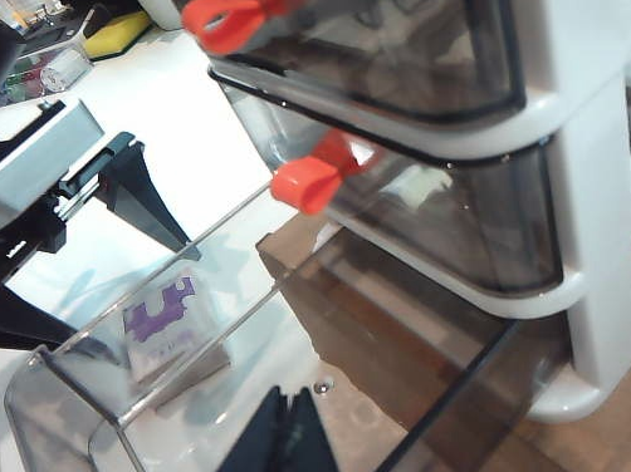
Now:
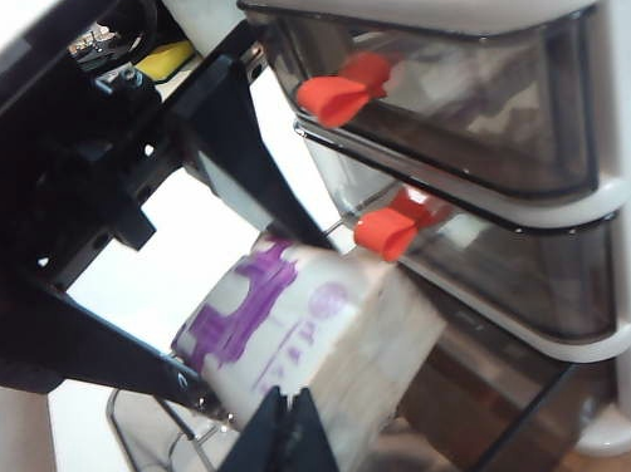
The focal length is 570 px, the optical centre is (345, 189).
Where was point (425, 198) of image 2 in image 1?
[350, 143]
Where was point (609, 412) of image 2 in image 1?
[564, 374]
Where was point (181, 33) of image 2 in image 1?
[136, 2]
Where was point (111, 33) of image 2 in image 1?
[63, 5]
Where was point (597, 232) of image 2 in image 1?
[531, 161]
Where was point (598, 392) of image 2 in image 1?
[551, 352]
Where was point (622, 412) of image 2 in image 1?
[579, 373]
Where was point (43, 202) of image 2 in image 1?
out of view
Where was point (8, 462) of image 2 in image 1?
out of view
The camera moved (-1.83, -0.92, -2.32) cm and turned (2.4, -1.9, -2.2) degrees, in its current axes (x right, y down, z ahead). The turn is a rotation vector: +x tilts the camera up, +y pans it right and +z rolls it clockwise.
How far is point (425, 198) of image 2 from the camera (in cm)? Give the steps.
In image 1: (350, 143)
Lens distortion: small
With the camera's turn undone = (350, 143) rotated by (-2.4, 1.9, 2.2) degrees = (370, 168)
Parallax in x = 370 - 425 = -55 px
Pixels from centre = 370 - 345 = 25 px
Depth = (focal length * move right - pixels from centre * move ahead) / parallax = (570 * (-1.83) - 25 * (-2.32)) / (-55) = (-1043.1 - (-58)) / (-55) = -985.1 / (-55) = 17.9 cm
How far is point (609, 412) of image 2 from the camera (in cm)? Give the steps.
In image 1: (564, 374)
Lens distortion: small
With the camera's turn undone = (564, 374) rotated by (-2.4, 1.9, 2.2) degrees = (582, 412)
Parallax in x = 582 - 609 = -27 px
Pixels from centre = 582 - 345 = 237 px
Depth = (focal length * move right - pixels from centre * move ahead) / parallax = (570 * (-1.83) - 237 * (-2.32)) / (-27) = (-1043.1 - (-549.84)) / (-27) = -493.26 / (-27) = 18.3 cm
